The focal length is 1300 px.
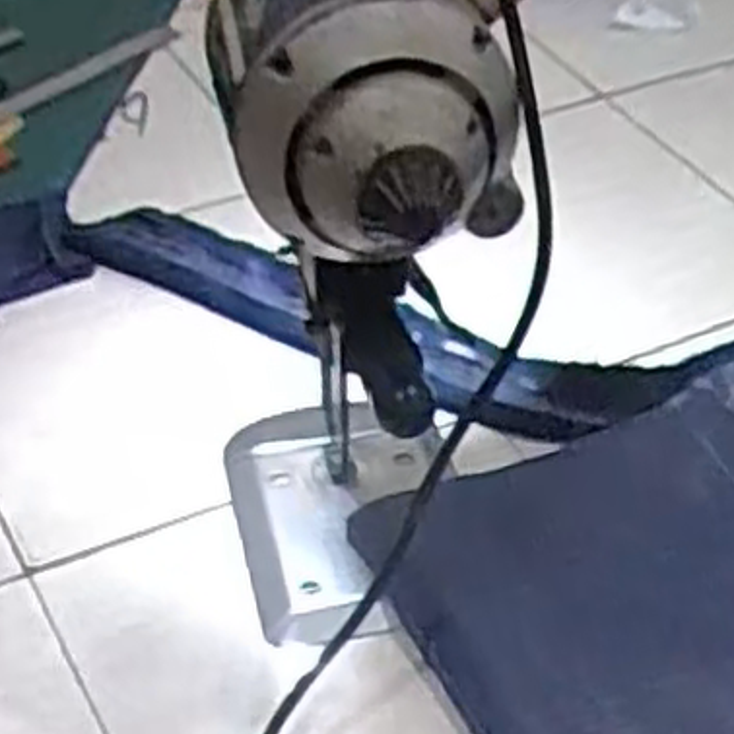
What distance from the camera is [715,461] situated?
102.9 centimetres

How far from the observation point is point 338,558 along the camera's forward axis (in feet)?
3.241

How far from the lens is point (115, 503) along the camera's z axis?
3.440 feet

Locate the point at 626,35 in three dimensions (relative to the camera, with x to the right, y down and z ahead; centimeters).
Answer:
(32.0, -40.0, 166.0)

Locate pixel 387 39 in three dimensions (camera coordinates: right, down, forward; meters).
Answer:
(0.011, -0.159, 0.679)

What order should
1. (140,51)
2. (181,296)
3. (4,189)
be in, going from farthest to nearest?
(140,51) → (4,189) → (181,296)

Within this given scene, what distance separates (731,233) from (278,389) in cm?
53.3

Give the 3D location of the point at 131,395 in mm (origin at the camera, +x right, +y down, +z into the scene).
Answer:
(-200, 27, 1136)

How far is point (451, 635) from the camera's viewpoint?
91.9 cm

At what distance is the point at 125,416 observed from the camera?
43.93 inches

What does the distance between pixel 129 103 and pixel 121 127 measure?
0.030 metres

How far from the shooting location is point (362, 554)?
978mm

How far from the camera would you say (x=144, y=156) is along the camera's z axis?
144.6 centimetres

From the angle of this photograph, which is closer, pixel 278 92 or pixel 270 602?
pixel 278 92

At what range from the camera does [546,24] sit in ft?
5.334

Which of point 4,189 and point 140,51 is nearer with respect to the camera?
point 4,189

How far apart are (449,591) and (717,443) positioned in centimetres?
27.0

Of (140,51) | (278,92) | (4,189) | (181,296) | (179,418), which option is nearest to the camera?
(278,92)

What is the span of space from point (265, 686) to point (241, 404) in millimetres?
293

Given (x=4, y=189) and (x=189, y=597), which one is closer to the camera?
(x=189, y=597)

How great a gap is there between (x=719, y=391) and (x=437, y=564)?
0.983ft

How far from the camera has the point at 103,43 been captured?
5.093 ft

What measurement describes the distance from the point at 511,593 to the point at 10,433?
442 mm
